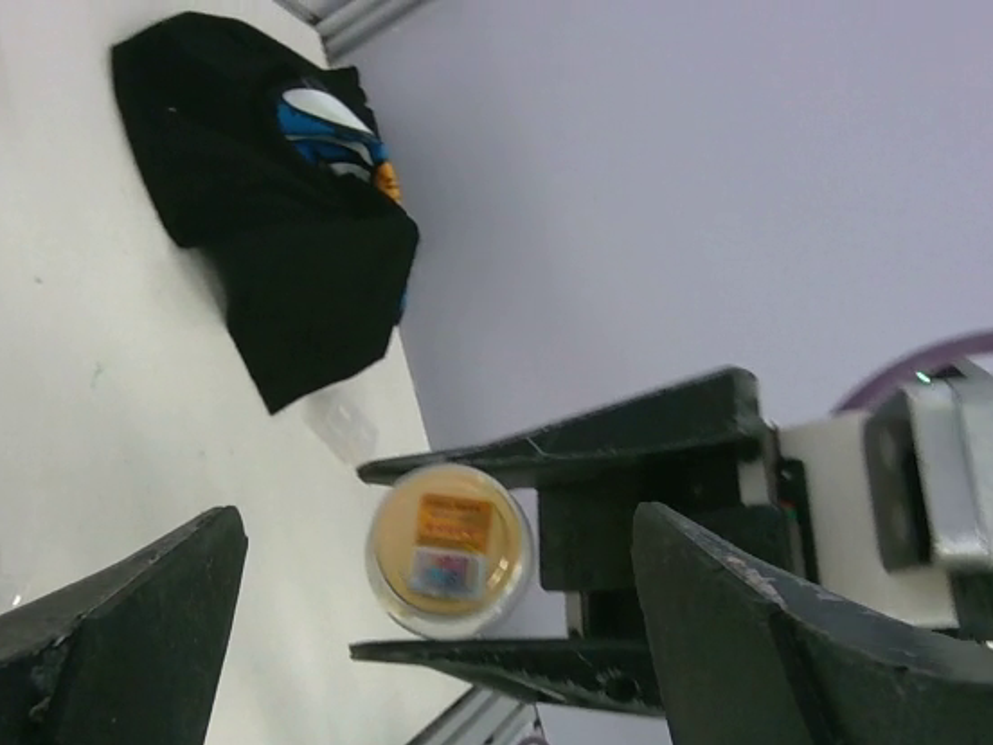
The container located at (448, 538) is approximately 4.2 centimetres in width.
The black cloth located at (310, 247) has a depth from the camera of 51.2 centimetres.
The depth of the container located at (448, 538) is 17.4 centimetres.
